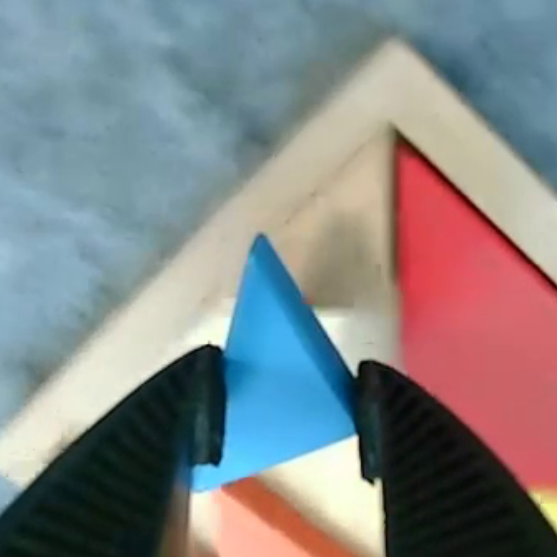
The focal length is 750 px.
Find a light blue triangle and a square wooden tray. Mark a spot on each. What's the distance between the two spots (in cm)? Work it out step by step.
Light blue triangle: at (276, 359), depth ≈ 11.7 cm
Square wooden tray: at (268, 197), depth ≈ 12.9 cm
Gap across the image ≈ 2.6 cm
Depth gap = 12.9 − 11.7 = 1.2 cm
Distance = √(gap across the image² + depth gap²) = √(2.6² + 1.2²) = 2.9 cm
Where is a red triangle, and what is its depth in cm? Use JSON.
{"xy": [501, 356], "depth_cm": 13.5}
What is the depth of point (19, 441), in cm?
15.7
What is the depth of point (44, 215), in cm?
14.2
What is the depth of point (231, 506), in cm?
15.6
